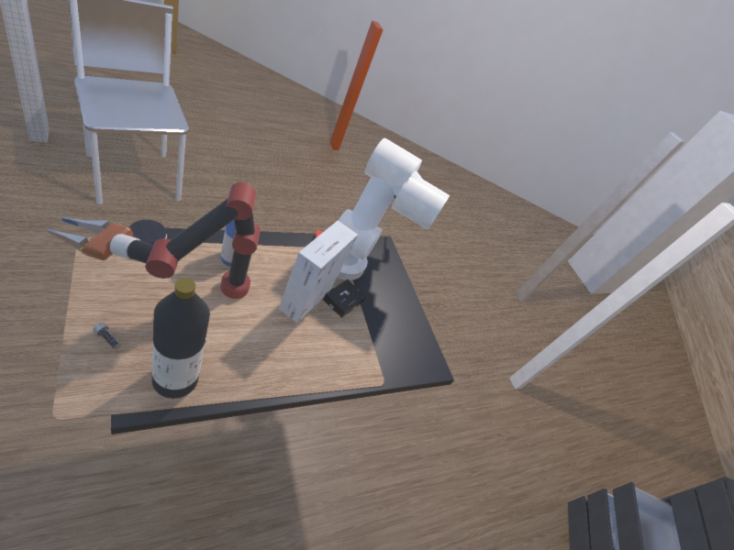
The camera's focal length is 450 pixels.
So how far away from us is the box at (344, 298) in this picture?
1. 1.17m
2. 0.55m
1
does the bottle at (179, 340) sit closer to the lens than pixel (646, 178) does
1. No
2. Yes
2
How big is the depth gap between the bolt at (106, 335) and pixel (157, 318)?
1. 0.18m
2. 0.36m
1
I'd like the distance from the camera to pixel (587, 230).
1. 0.75m
2. 2.52m
3. 1.37m
2
distance the box at (344, 298) and the bolt at (106, 335)
1. 0.83m
2. 0.36m
3. 0.54m
4. 1.27m
3
